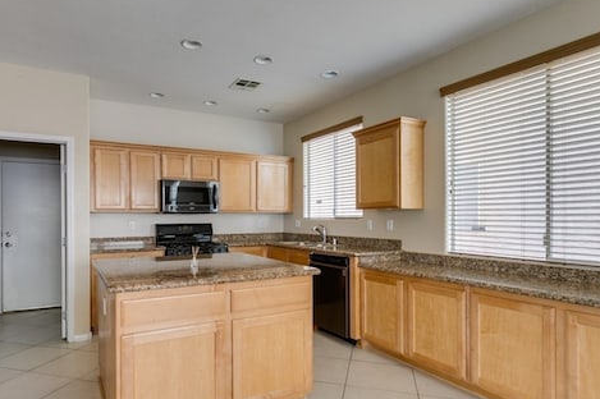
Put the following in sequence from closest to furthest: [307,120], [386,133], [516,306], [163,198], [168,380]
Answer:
[168,380], [516,306], [386,133], [163,198], [307,120]

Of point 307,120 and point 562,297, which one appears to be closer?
point 562,297

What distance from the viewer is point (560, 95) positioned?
2.90 m

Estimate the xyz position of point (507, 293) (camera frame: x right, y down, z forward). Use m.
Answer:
(1.34, 0.62, 2.58)

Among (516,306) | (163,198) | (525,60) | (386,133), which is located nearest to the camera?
(516,306)

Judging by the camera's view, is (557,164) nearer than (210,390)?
No

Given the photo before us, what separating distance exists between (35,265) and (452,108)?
18.1ft

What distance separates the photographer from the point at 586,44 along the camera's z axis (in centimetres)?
272

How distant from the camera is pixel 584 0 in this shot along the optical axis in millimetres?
2747

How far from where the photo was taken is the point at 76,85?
3738 millimetres

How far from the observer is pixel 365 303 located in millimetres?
3697

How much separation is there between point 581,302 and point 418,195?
1.71 metres

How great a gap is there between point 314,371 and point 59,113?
3541 mm

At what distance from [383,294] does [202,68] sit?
2830 millimetres

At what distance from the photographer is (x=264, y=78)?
411cm

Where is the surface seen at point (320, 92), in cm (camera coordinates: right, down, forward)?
(22, -130, 466)

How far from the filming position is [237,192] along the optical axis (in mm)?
5361

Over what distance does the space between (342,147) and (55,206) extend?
408 cm

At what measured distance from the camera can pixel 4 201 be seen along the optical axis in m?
4.63

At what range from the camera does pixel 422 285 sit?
314 cm

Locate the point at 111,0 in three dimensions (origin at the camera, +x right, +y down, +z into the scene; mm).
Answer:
(-1302, -1366, 2492)

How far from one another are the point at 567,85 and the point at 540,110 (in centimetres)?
22
